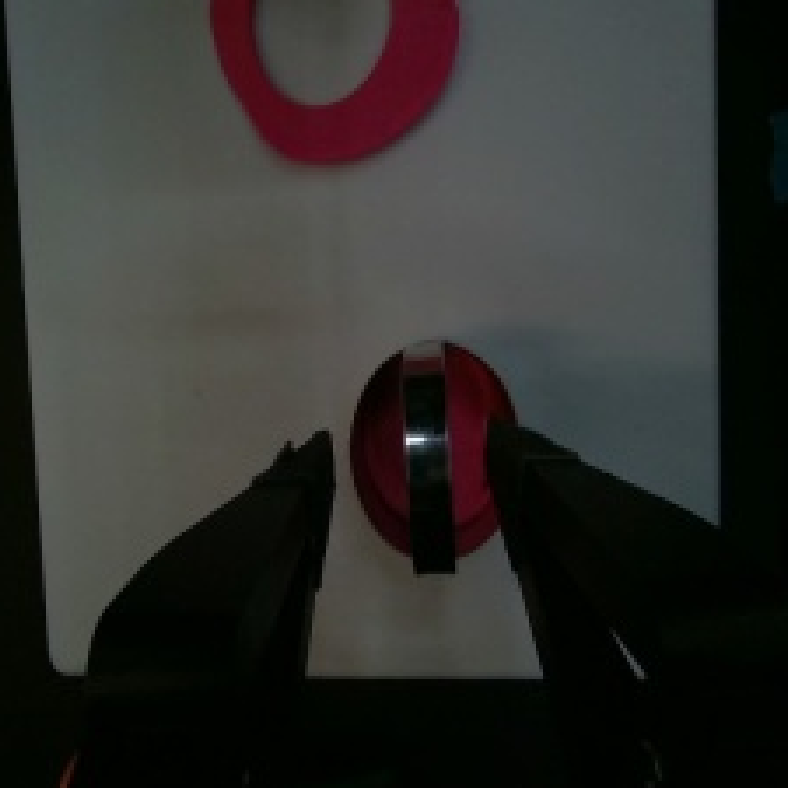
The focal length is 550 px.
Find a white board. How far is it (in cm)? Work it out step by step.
Position in the image: (201, 299)
Edge pixels: (29, 309), (716, 309)
Size in the image = 716 − 29 = 687 px
Actual size ≈ 24.8 cm
Distance = focal length × actual size / size in the image = 550 × 24.8 / 687 = 19.9 cm
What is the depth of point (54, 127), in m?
0.20
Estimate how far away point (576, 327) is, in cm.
18.8
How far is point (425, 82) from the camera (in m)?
0.19
